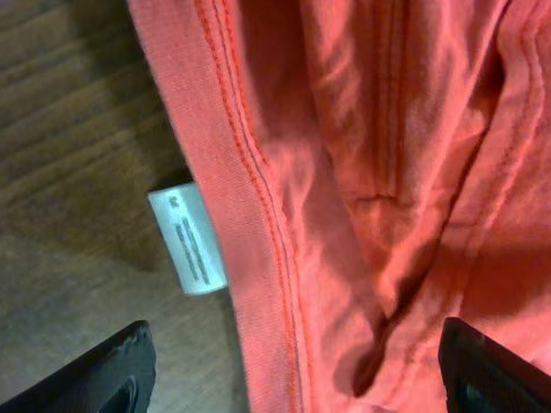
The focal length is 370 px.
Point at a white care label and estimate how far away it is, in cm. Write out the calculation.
Location: (185, 224)
Opposite edges: (171, 188), (210, 291)
Size in pixels = √((210 - 171)² + (291 - 188)²) = 110 px
Actual size ≈ 3.4 cm
Depth = focal length · actual size / size in pixels = 370 · 3.4 / 110 = 11.4 cm
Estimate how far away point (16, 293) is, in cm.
9.9
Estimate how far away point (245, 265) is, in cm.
11.3
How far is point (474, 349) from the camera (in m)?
0.076
